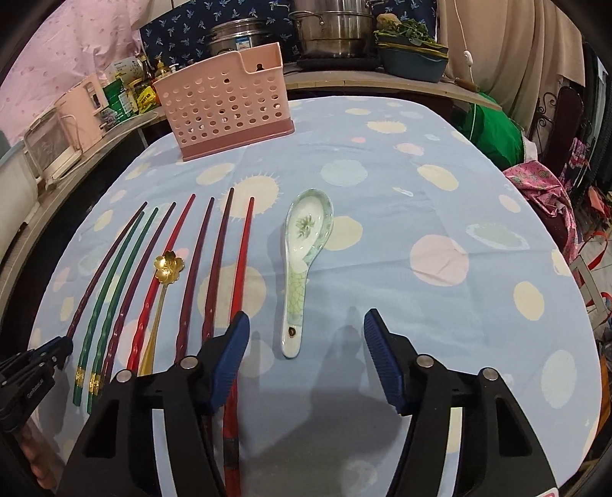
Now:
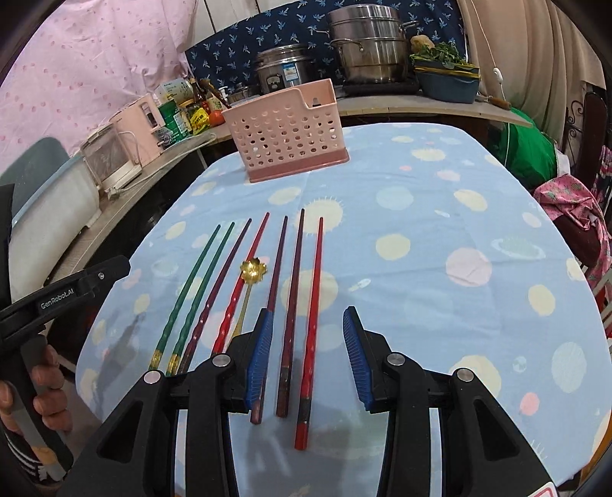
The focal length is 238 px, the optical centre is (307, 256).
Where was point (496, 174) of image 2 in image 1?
[466, 151]
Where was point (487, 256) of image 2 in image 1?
[462, 245]
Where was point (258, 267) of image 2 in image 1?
[173, 263]
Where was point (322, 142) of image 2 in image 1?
[263, 111]
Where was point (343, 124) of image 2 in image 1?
[292, 96]
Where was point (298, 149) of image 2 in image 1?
[235, 120]
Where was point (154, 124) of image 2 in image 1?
[97, 106]
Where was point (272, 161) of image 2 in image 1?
[206, 136]
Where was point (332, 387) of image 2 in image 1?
[262, 424]
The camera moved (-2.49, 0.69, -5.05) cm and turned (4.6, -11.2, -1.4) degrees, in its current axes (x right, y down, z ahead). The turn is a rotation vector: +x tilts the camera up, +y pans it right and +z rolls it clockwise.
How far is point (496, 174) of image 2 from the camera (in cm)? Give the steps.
Match in image 1: (466, 151)
Lens distortion: too large to triangulate
Depth ≈ 27.0 cm
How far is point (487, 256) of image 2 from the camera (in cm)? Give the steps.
Match in image 1: (462, 245)
Lens distortion: too large to triangulate
Depth ≈ 18.2 cm
